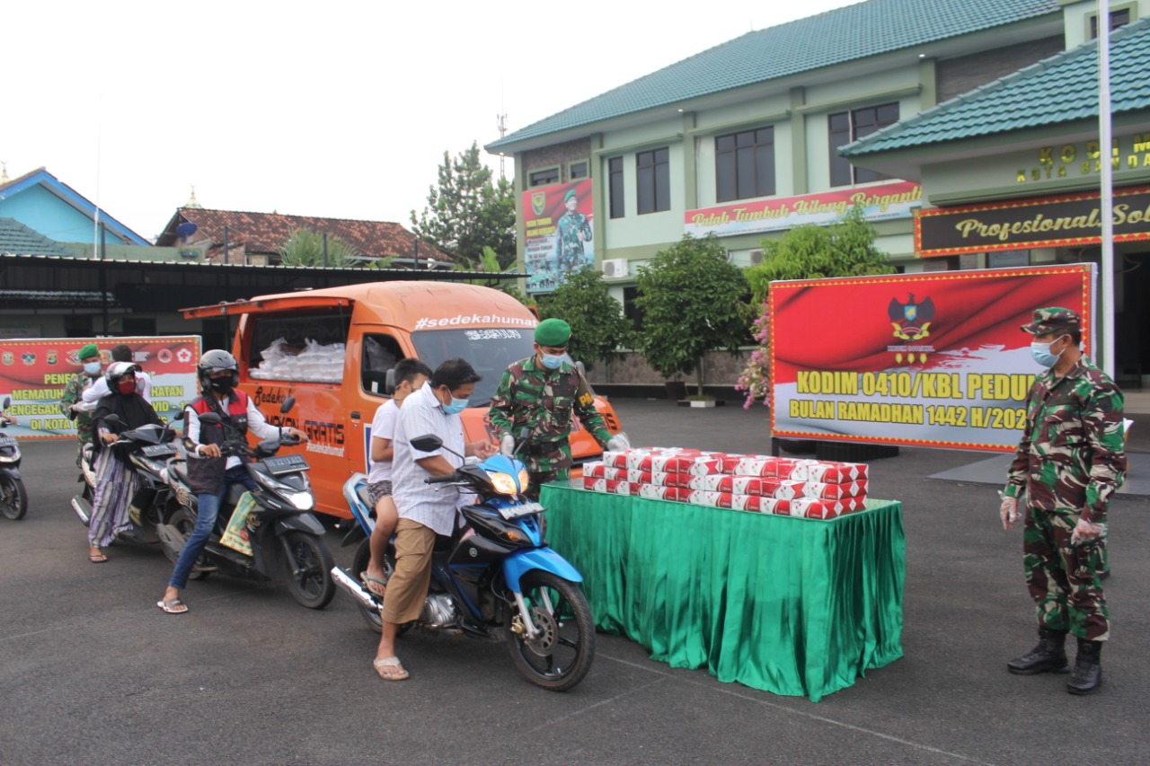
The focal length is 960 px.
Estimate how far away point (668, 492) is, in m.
5.457
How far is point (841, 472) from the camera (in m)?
5.000
